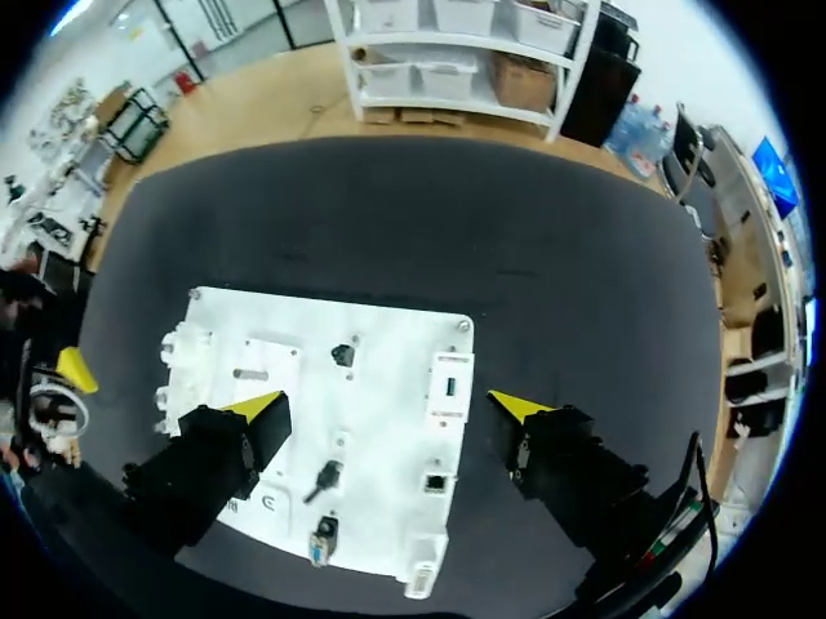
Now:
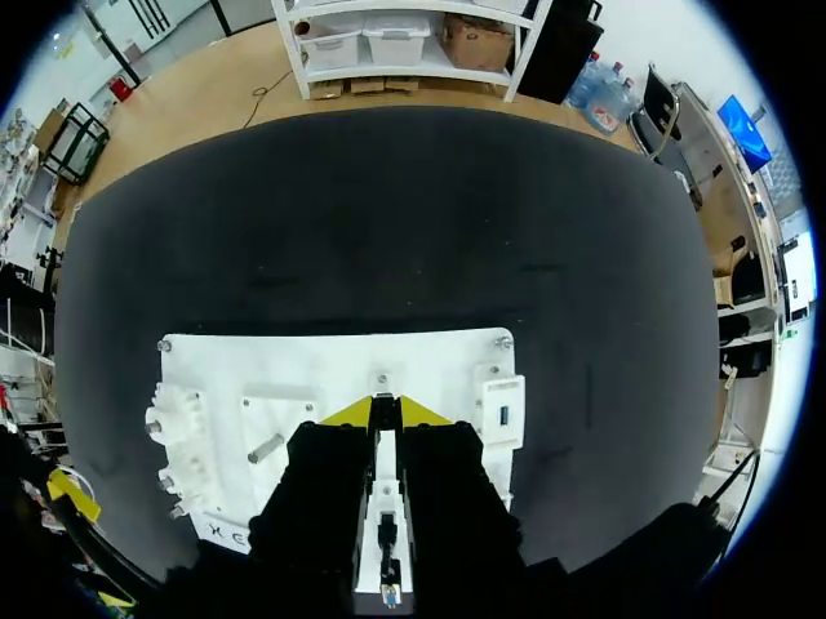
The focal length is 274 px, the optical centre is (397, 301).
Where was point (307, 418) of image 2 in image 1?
[291, 360]
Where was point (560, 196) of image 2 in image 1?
[545, 215]
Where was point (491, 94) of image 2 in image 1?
[533, 134]
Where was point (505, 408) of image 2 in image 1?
[452, 379]
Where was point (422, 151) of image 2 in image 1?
[426, 171]
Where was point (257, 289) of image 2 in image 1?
[278, 260]
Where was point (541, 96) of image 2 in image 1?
[582, 138]
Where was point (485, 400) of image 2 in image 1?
[435, 368]
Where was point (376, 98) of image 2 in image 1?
[423, 128]
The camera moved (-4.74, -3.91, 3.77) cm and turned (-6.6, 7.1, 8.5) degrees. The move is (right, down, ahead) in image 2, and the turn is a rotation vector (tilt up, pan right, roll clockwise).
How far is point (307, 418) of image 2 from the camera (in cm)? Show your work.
Same point in image 1: (291, 360)
Lens distortion: too large to triangulate
Depth: about 16.6 cm
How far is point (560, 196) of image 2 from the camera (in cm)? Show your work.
Same point in image 1: (545, 215)
Lens distortion: too large to triangulate
Depth: about 21.1 cm
